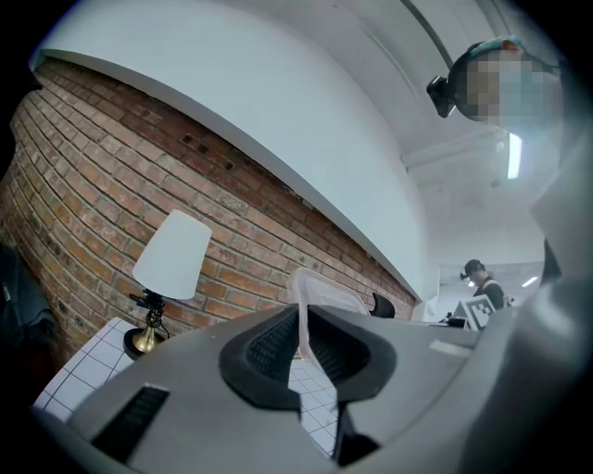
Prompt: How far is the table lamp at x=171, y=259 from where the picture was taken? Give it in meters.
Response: Approximately 0.227 meters.

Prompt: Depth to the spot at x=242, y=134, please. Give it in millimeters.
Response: Roughly 368 millimeters from the viewpoint.

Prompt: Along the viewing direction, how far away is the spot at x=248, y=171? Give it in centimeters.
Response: Roughly 50.4 centimeters.

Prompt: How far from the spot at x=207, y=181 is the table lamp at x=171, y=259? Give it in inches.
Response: Roughly 12.2 inches.

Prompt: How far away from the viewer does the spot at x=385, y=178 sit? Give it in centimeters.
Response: Around 92.1 centimeters.

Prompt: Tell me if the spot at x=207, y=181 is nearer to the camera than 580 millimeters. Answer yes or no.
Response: yes

